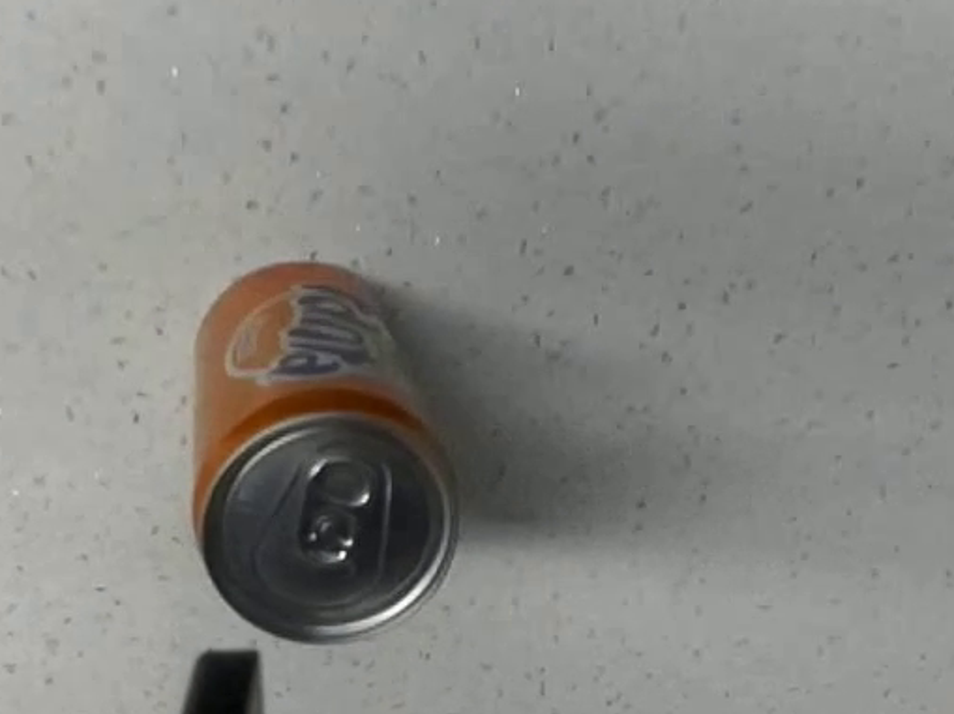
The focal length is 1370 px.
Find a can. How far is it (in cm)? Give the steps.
Pixel: (325, 478)
Edge pixels: (193, 491), (424, 414)
Size in pixels = √((424 - 193)² + (491 - 414)²) = 243 px
Real size ≈ 5.0 cm
Distance = focal length · real size / size in pixels = 1370 · 5.0 / 243 = 28.2 cm
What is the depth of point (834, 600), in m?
0.43
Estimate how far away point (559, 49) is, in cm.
34.3
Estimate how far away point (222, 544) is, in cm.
28.2
